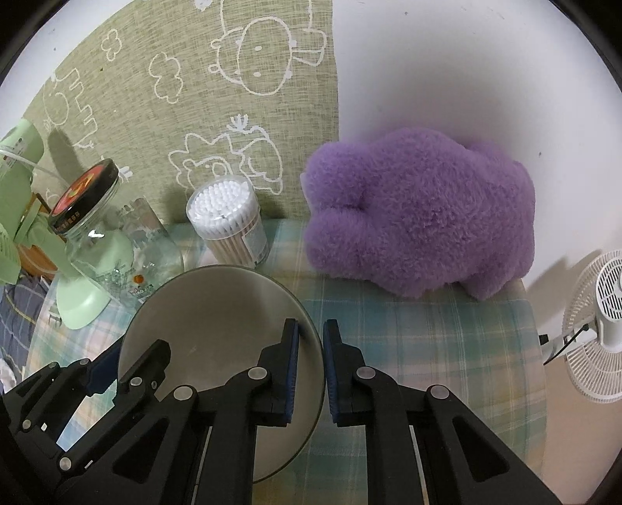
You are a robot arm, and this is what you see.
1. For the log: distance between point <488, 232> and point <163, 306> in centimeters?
About 22.9 cm, straight-line.
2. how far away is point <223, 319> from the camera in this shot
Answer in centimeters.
The depth is 14.9 cm.
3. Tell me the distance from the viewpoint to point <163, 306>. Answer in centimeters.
Its depth is about 13.6 cm.
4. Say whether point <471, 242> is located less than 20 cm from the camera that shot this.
Yes
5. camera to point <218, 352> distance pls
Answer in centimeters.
Roughly 15.0 cm from the viewpoint.
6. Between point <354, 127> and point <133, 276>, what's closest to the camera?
Point <133, 276> is closer.
